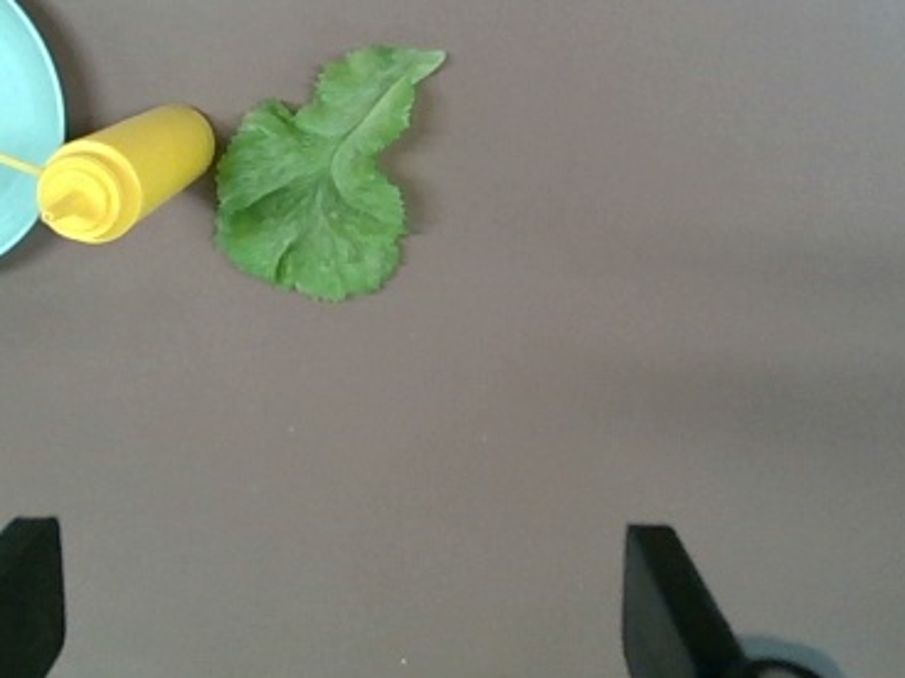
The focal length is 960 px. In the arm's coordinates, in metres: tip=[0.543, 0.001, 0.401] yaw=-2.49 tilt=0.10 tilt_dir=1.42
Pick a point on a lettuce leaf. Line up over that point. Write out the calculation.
Lettuce leaf: pixel (314, 220)
Going straight down, the gripper lands at: (441, 172)
Error right in the image ≈ -0.074 m
Error up in the image ≈ -0.028 m
Image right, in the arm's axes = (cos(yaw), sin(yaw)) = (cos(-2.49), sin(-2.49)) = (-0.795, -0.606)
Image up, in the arm's axes = (-sin(yaw), cos(yaw)) = (0.606, -0.795)
Move = error right × image right + error up × image up = -0.074 × (-0.795, -0.606) + (-0.028) × (0.606, -0.795) = (0.042, 0.067) m
Target = tip + move = (0.543, 0.001) + (0.042, 0.067) = (0.585, 0.068) m
Distance to move = √(0.042² + 0.067²) = 0.079 m
Already lined up (within 0.02 m)? 0.079 ≥ 0.02, so no
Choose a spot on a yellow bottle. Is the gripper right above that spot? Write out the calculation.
Yellow bottle: pixel (109, 176)
Going straight down, the gripper lands at: (441, 172)
Error right in the image ≈ -0.139 m
Error up in the image ≈ 0.022 m
Image right, in the arm's axes = (cos(yaw), sin(yaw)) = (cos(-2.49), sin(-2.49)) = (-0.795, -0.606)
Image up, in the arm's axes = (-sin(yaw), cos(yaw)) = (0.606, -0.795)
Move = error right × image right + error up × image up = -0.139 × (-0.795, -0.606) + 0.022 × (0.606, -0.795) = (0.124, 0.067) m
Target = tip + move = (0.543, 0.001) + (0.124, 0.067) = (0.667, 0.068) m
Distance to move = √(0.124² + 0.067²) = 0.141 m
Lined up (within 0.02 m)? 0.141 ≥ 0.02, so no
